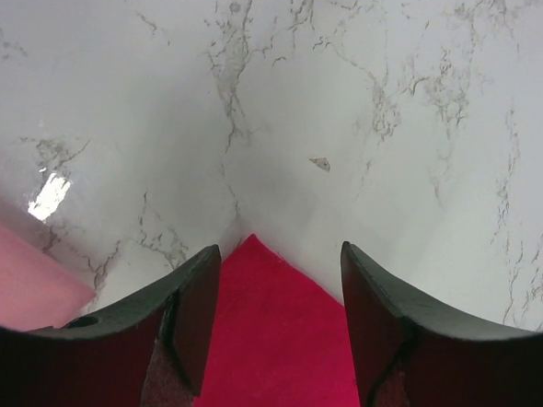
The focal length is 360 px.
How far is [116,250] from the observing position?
148 millimetres

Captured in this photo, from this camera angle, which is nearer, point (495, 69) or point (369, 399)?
point (369, 399)

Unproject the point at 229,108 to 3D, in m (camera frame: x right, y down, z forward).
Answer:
(-0.018, -0.041, 0.157)

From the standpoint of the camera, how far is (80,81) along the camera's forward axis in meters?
0.137

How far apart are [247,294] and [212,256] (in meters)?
0.043

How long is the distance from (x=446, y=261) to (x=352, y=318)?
115 mm

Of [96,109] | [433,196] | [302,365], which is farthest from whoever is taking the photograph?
[433,196]

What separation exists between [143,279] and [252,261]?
0.047m

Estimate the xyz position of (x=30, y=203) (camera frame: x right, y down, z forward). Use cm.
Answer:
(-8.9, 0.0, 13.6)

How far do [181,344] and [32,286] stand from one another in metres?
0.062

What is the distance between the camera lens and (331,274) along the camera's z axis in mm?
184

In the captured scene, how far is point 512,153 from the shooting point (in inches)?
8.63

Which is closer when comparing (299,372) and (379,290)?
(379,290)

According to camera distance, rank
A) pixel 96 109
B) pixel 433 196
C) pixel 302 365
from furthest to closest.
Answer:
pixel 433 196, pixel 302 365, pixel 96 109

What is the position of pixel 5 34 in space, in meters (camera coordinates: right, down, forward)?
(-0.092, -0.058, 0.128)

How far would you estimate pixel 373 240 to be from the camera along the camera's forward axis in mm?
191

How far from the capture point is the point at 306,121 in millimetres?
170

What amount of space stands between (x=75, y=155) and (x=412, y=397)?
0.447 feet

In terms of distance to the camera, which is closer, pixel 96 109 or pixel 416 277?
pixel 96 109

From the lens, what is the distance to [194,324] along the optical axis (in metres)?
0.105

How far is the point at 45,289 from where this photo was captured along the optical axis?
0.121 meters

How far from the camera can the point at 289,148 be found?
168 mm
